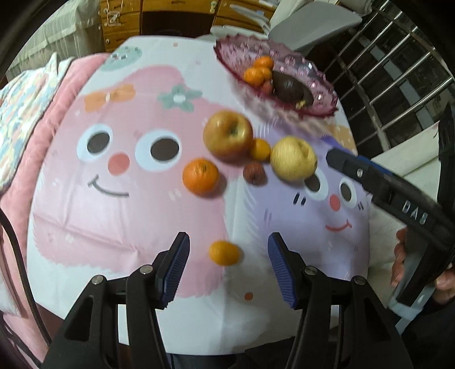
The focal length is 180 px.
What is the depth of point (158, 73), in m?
0.265
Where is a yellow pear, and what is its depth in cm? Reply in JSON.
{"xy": [293, 158], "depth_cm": 21.0}
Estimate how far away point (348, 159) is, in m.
0.112
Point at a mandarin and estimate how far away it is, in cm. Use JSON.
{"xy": [200, 176], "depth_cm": 19.4}
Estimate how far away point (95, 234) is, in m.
0.174
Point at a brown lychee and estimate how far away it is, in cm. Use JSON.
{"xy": [254, 173], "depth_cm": 22.5}
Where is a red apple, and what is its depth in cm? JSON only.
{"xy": [227, 136], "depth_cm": 20.2}
